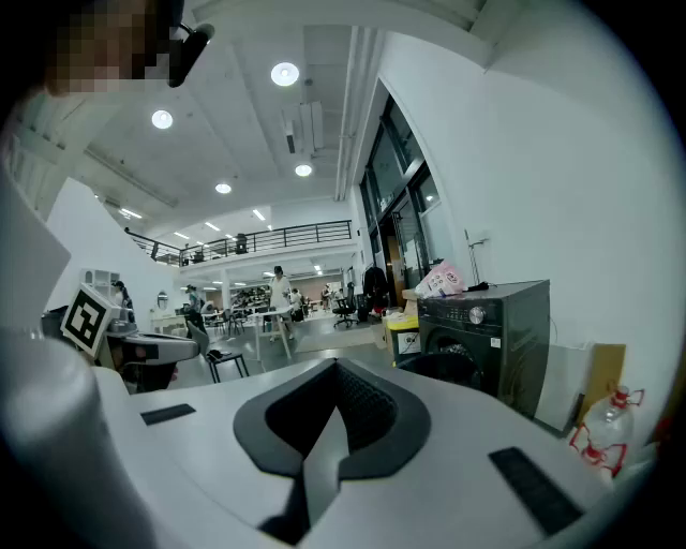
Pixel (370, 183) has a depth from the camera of 4.5 metres.
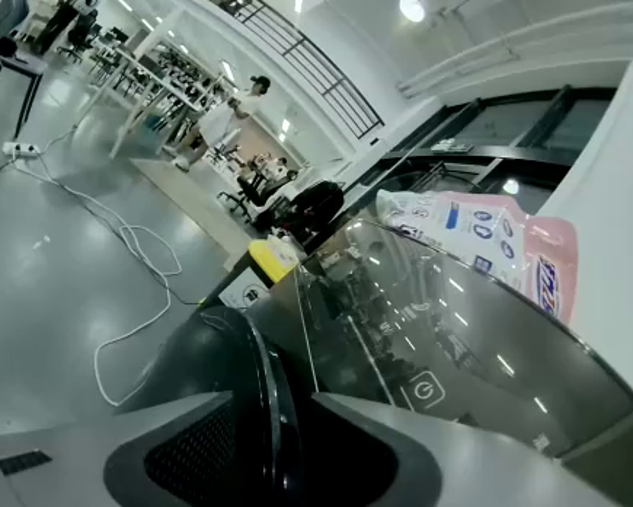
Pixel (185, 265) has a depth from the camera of 1.3 metres.
